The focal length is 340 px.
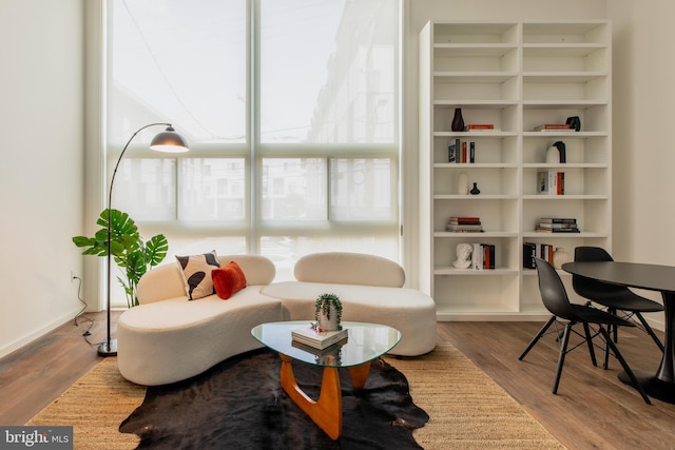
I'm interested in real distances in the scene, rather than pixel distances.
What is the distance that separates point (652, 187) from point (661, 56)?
122 cm

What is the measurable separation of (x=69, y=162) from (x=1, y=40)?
1.18 metres

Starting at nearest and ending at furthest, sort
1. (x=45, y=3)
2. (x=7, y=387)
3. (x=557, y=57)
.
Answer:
1. (x=7, y=387)
2. (x=45, y=3)
3. (x=557, y=57)

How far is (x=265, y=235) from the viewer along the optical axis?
13.0ft

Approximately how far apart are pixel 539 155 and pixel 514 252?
1145 millimetres

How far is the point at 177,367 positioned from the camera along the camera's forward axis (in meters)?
2.12

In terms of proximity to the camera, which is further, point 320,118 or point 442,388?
point 320,118

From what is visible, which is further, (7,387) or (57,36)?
(57,36)

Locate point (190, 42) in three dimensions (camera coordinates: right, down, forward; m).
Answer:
(-1.68, -2.08, 3.92)

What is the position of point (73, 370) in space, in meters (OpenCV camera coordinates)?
(-1.84, 1.02, 2.40)

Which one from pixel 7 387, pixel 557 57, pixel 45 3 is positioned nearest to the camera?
pixel 7 387

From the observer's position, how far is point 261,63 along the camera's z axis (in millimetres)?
3955

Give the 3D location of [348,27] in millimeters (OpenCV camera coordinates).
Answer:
(127, -2267, 3949)

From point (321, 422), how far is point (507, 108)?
11.7 ft

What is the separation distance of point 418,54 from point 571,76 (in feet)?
5.21

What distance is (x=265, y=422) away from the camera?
176cm

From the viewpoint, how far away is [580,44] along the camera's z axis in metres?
3.46

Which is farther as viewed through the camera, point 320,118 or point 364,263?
point 320,118

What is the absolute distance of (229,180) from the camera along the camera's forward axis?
3953 mm

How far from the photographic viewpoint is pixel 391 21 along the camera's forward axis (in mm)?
3926

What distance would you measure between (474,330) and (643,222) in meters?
2.02

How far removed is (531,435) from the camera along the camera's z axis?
1685mm

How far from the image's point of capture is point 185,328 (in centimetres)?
215
